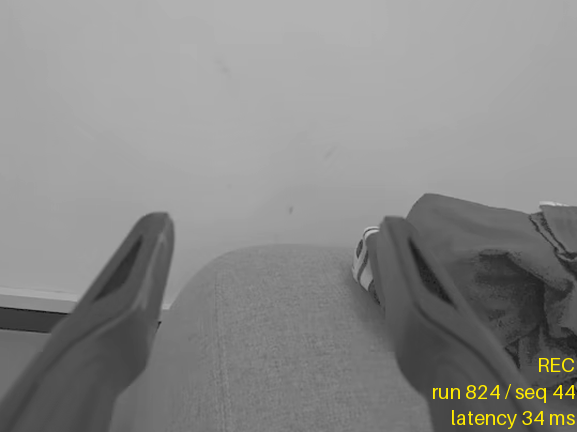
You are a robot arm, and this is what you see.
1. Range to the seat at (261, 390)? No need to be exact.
13in
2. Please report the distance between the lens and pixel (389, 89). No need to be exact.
26in
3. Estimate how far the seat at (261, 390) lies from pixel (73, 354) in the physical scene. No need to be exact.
11in
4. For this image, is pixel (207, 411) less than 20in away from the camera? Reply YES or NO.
YES
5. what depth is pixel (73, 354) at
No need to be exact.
3in
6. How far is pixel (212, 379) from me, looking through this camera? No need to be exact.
14in
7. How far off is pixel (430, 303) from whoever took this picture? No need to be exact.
3in
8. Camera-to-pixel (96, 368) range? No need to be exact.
3in
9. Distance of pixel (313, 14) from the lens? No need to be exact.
24in
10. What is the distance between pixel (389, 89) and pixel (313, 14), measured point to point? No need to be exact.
5in
